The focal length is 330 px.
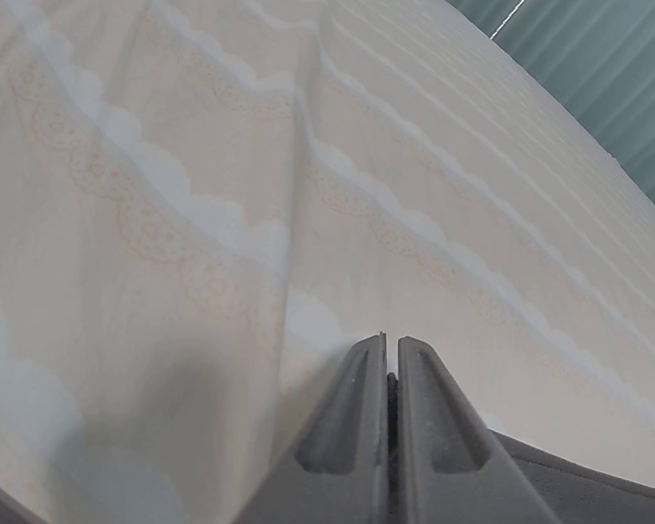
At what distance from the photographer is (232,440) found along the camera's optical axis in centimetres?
8.6

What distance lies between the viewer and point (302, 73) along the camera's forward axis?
0.176 m

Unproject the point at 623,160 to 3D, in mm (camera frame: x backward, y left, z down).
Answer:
(-1000, -1231, -363)

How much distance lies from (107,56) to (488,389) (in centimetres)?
22.1

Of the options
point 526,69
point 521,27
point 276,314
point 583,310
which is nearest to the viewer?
point 276,314

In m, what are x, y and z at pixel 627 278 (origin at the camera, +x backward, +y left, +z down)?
(-0.272, -0.315, 0.037)

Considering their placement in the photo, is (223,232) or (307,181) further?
(307,181)

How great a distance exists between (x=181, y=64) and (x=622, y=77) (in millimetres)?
1470

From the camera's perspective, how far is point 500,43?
3.211 feet

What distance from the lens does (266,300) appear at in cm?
10.8

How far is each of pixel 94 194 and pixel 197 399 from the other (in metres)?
0.069

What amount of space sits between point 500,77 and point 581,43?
2.820ft

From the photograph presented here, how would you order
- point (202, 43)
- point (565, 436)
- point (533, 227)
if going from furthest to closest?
point (533, 227)
point (202, 43)
point (565, 436)

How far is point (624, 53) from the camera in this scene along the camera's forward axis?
0.750 m

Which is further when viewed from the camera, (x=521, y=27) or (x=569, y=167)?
(x=521, y=27)

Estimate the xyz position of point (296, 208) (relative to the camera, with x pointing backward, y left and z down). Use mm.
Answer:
(-131, 13, -21)

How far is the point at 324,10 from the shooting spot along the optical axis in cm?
24.5

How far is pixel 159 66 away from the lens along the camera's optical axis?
13.3 cm

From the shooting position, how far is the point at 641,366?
0.199 metres

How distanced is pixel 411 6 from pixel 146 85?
0.541 metres

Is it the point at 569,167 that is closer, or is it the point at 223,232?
the point at 223,232

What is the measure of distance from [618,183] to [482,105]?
20.61 inches

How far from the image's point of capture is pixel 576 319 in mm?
186
